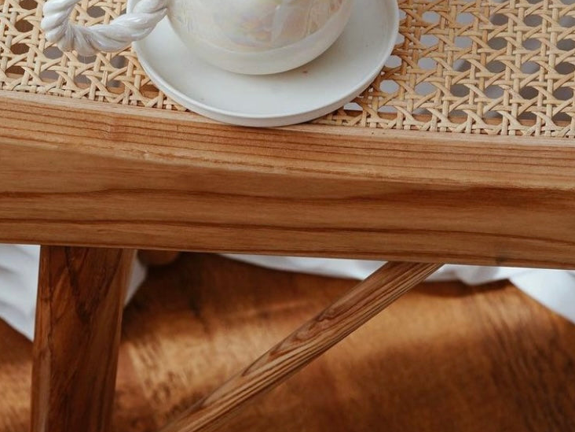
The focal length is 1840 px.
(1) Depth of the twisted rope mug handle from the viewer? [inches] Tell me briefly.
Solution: Close to 29.5 inches.
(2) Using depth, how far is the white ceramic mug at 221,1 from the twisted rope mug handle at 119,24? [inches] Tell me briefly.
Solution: Looks like 1.7 inches.
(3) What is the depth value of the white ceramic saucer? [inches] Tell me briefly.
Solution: Somewhere near 30.2 inches.
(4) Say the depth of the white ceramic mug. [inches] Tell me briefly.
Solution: About 29.0 inches from the camera.
